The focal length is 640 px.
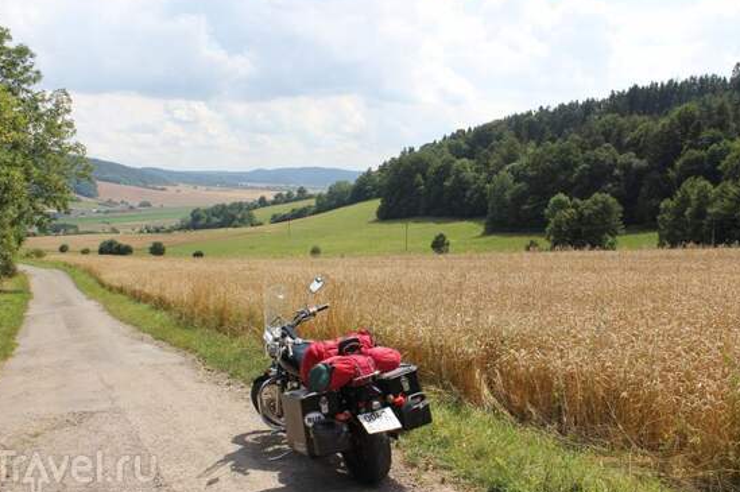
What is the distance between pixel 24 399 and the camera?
33.8 feet

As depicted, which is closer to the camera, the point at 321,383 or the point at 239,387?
the point at 321,383

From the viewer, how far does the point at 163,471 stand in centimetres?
654

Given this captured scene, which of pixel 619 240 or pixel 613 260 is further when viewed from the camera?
pixel 619 240

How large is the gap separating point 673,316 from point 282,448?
5322mm

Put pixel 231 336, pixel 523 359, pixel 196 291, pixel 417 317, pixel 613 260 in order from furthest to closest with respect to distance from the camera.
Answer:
pixel 613 260 → pixel 196 291 → pixel 231 336 → pixel 417 317 → pixel 523 359

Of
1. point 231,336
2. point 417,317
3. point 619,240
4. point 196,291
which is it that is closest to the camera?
point 417,317

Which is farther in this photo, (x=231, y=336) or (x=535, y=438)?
(x=231, y=336)

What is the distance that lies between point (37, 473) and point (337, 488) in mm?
3090

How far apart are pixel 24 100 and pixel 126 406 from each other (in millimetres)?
31615

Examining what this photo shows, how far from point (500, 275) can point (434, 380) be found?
9681 millimetres

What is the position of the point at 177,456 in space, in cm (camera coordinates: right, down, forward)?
(-206, 225, 698)

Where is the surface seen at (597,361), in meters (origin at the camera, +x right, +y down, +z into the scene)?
(2.45, 1.25, 6.90)

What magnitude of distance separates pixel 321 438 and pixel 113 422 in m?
4.10

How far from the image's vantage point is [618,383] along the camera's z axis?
21.5 feet

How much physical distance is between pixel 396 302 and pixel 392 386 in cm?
654

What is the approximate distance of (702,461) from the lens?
218 inches

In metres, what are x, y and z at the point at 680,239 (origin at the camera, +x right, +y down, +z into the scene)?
(31.29, -0.67, 64.26)

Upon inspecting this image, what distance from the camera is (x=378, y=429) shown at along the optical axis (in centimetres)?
561

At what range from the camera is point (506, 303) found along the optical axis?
35.6ft

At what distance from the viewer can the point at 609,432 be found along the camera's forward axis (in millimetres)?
6486

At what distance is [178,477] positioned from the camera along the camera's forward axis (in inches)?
249

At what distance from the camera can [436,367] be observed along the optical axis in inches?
357
